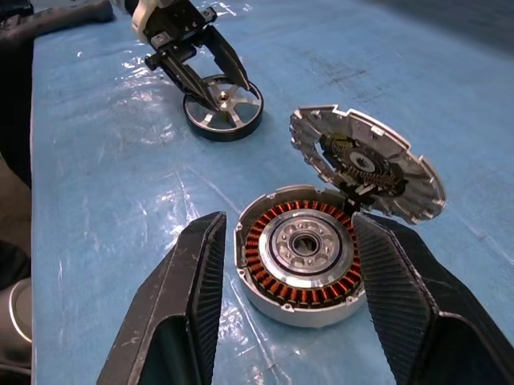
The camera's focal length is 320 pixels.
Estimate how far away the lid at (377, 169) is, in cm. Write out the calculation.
Physical size: about 8.7 cm
Edges: (296, 110), (438, 214)
Size in the image = sqrt((438 - 296)^2 + (214 - 110)^2) = 176 px
Distance from the camera = focal length * physical size / size in the image = 320 * 8.7 / 176 = 15.8 cm
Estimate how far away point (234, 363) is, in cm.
17.8
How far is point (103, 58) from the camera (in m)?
0.483
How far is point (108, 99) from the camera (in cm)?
39.7
